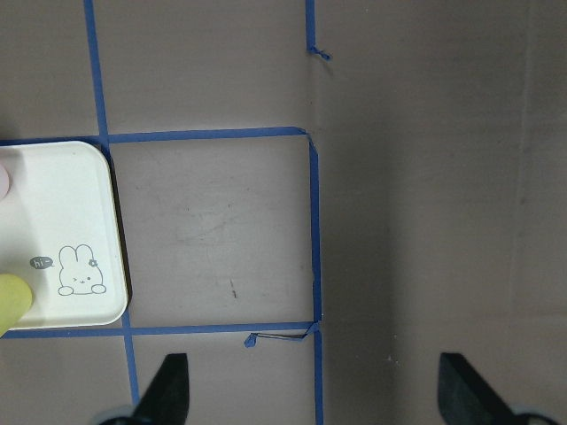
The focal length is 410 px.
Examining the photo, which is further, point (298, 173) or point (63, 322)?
point (63, 322)

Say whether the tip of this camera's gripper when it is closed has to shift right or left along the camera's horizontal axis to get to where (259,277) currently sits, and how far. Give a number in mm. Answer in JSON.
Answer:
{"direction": "left", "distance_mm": 45}

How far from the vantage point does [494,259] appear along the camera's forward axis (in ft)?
1.628

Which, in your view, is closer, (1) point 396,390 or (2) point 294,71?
(2) point 294,71

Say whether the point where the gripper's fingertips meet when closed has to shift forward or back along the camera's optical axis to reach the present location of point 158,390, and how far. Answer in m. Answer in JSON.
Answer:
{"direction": "back", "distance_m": 0.042}

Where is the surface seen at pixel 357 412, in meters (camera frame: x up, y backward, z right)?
(-0.259, -0.537, 0.094)

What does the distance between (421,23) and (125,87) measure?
1.094 ft

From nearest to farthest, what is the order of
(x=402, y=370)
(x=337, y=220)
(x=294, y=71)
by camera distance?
1. (x=294, y=71)
2. (x=337, y=220)
3. (x=402, y=370)

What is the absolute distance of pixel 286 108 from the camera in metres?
0.464

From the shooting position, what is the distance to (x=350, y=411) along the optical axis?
53.7 cm

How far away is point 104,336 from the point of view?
519 mm

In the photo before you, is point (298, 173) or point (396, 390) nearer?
point (298, 173)

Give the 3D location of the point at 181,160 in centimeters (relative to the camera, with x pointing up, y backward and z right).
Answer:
(6.2, -47.6, -12.1)

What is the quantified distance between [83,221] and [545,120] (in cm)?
54.8

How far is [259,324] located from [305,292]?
2.80 inches

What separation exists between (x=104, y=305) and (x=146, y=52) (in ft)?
1.001

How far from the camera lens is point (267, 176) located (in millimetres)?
479

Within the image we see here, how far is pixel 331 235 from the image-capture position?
1.615 feet

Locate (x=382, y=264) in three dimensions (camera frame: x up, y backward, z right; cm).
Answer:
(-6.1, -49.8, 11.7)

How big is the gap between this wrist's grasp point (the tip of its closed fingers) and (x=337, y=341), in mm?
376

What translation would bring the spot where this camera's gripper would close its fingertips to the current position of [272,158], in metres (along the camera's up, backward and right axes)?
(0.121, -0.315, -0.028)

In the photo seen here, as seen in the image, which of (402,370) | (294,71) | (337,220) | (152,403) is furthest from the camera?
(402,370)

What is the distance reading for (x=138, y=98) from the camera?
18.22 inches

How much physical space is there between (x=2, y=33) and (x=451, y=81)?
0.499m

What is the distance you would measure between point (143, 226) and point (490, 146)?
16.37 inches

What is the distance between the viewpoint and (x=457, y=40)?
448 millimetres

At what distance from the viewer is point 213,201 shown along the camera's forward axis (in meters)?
0.485
